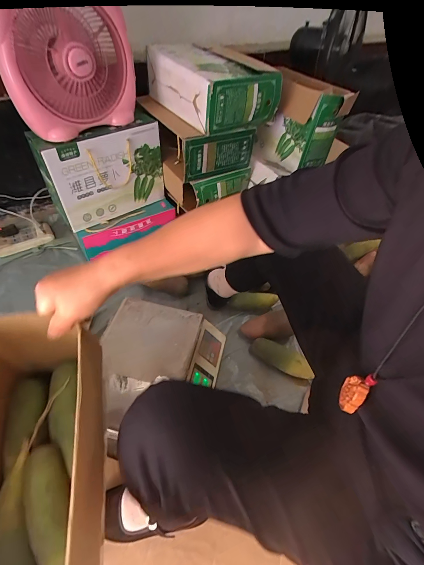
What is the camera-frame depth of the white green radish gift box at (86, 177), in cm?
91.6
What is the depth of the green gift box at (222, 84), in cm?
92.2
